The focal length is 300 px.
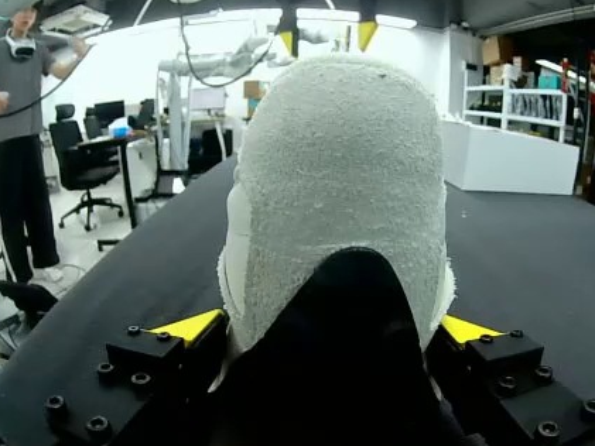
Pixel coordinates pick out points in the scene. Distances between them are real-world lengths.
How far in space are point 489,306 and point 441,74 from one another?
532.8 centimetres

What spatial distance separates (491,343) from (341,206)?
0.062 m

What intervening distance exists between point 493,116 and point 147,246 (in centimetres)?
457.3

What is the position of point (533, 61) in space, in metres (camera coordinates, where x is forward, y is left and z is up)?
(2.892, -3.422, 2.393)

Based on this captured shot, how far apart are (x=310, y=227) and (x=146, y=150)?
8.052 ft

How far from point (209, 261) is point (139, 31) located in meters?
5.656

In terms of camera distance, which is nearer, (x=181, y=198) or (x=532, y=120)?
(x=181, y=198)

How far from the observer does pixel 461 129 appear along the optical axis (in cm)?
39.5

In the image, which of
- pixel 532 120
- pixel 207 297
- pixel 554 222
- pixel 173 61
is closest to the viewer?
pixel 207 297

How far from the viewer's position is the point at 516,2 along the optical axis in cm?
236.3

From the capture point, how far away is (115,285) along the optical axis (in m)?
0.178

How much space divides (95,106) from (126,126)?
3.527 metres

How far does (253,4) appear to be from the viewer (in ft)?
12.537

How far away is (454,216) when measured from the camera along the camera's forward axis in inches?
11.84

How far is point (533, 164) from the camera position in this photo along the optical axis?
1.257 ft

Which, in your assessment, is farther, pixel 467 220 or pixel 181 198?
pixel 181 198

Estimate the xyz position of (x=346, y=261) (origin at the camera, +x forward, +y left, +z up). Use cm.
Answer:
(7.3, -1.2, -1.0)

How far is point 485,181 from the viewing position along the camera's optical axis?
396mm

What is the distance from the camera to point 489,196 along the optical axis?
0.376m

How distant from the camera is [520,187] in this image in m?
0.399

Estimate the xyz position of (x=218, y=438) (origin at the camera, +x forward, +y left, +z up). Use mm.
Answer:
(84, 30, -77)

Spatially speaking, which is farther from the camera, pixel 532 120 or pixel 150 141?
pixel 532 120

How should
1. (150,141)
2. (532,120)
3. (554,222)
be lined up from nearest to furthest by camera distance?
(554,222), (150,141), (532,120)
